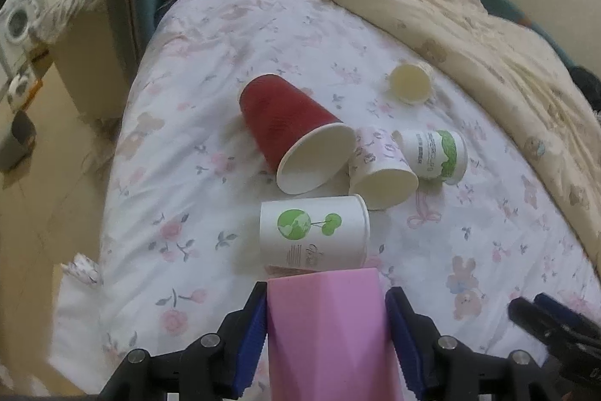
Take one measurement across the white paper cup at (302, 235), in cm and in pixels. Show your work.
Physical size ≈ 8.3 cm
Endpoints: (259, 238), (370, 231)
Apparent size = sqrt((370 - 259)^2 + (238 - 231)^2) = 111 px
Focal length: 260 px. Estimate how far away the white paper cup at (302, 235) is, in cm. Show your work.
Distance = focal length * physical size / apparent size = 260 * 8.3 / 111 = 19.4 cm
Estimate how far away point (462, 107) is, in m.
0.409
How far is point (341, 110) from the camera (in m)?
0.334
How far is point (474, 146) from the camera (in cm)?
38.6
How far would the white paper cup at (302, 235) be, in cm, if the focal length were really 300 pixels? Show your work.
Distance = focal length * physical size / apparent size = 300 * 8.3 / 111 = 22.4 cm
